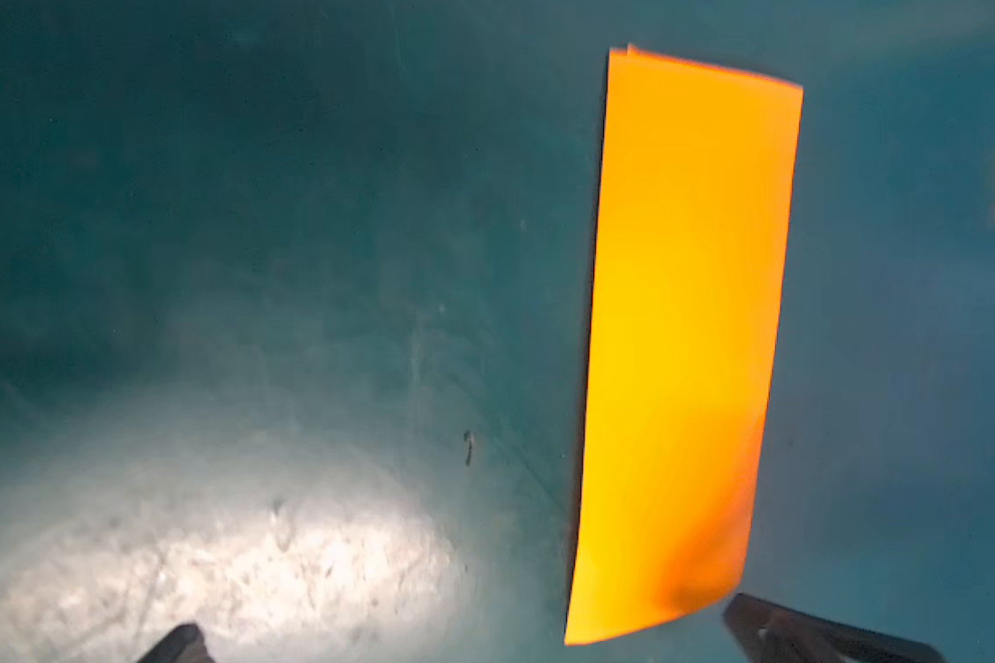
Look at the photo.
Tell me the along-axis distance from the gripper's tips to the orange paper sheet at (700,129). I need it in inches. 5.9 inches
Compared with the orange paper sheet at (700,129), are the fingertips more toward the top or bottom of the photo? bottom
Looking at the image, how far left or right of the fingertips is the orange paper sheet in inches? right by 3.1 inches
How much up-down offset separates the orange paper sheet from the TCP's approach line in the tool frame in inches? up by 1.6 inches
